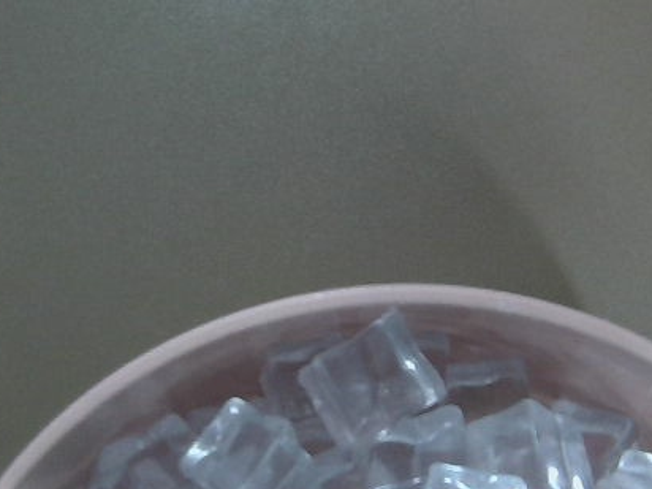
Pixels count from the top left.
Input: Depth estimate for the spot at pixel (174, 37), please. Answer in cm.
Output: About 23.9 cm
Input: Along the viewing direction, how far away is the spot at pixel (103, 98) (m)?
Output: About 0.241 m
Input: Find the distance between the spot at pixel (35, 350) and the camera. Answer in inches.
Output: About 9.6 in
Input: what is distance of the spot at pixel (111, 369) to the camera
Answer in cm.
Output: About 24.2 cm
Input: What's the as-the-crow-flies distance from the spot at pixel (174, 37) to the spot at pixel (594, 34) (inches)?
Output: About 5.2 in
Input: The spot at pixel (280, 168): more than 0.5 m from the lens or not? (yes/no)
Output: No
